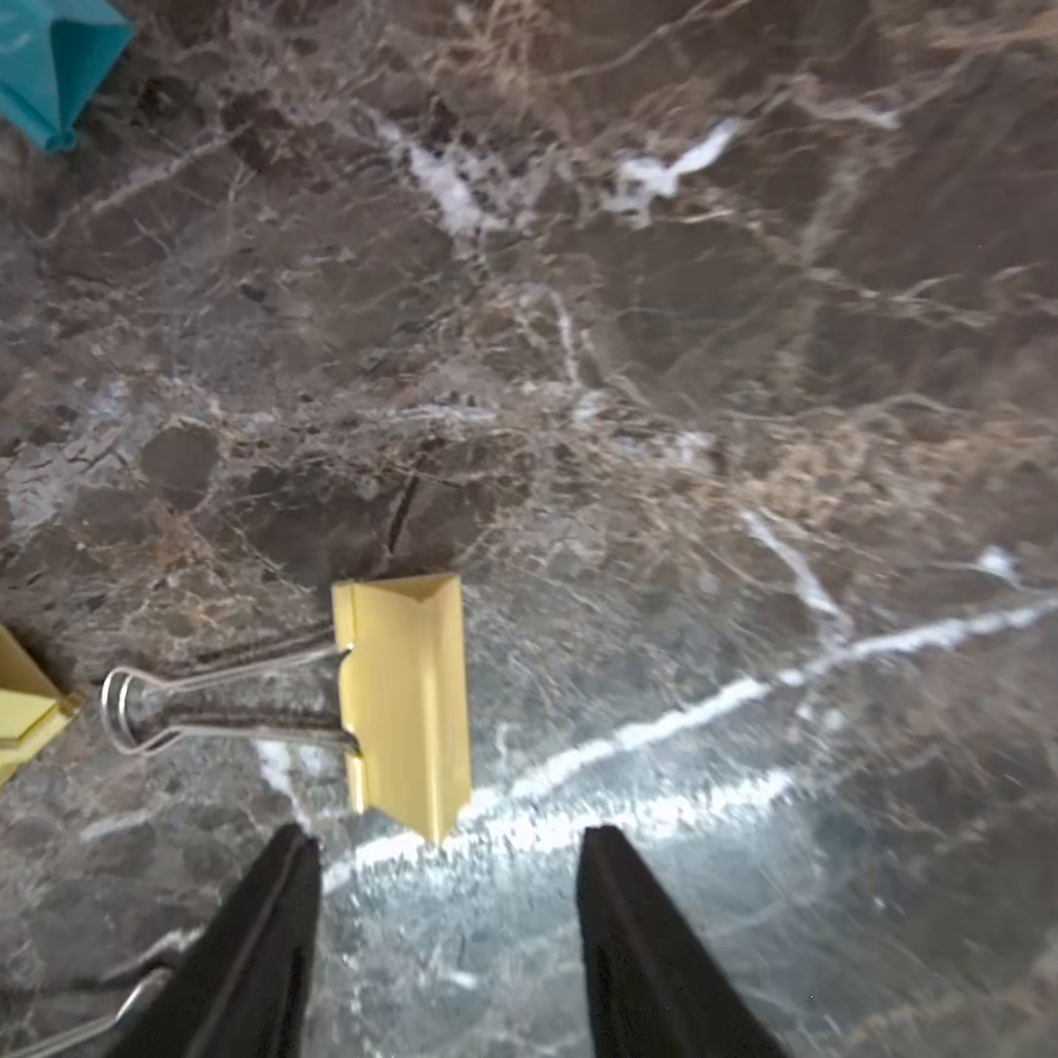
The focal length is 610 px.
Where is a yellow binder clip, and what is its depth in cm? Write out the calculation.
Location: (399, 734)
Endpoints: (106, 726), (466, 707)
Size in pixels = sqrt((466 - 106)^2 + (726 - 707)^2) = 361 px
Physical size: about 8.4 cm
Depth = focal length * physical size / size in pixels = 610 * 8.4 / 361 = 14.2 cm
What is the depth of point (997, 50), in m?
0.130
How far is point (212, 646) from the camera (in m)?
0.140
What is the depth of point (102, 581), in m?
0.136
